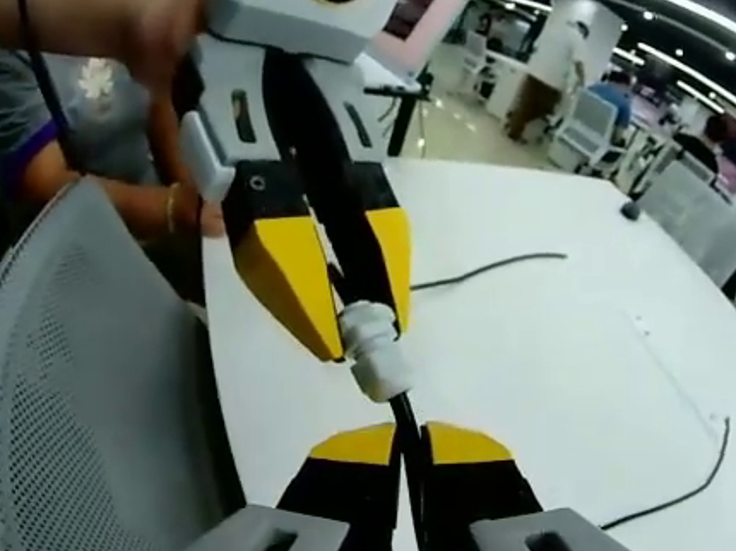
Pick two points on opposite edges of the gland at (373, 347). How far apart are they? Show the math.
Physical size ≈ 3.3 cm
Edges: (360, 302), (388, 399)
Apparent size = √((388 − 360)² + (399 − 302)²) = 101 px
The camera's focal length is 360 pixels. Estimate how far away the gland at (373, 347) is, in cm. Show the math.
Distance = focal length × physical size / apparent size = 360 × 3.3 / 101 = 11.8 cm
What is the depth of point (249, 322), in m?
0.325
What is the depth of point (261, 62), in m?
0.128
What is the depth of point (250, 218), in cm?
10.5
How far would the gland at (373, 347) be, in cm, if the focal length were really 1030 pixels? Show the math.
Distance = focal length × physical size / apparent size = 1030 × 3.3 / 101 = 33.7 cm
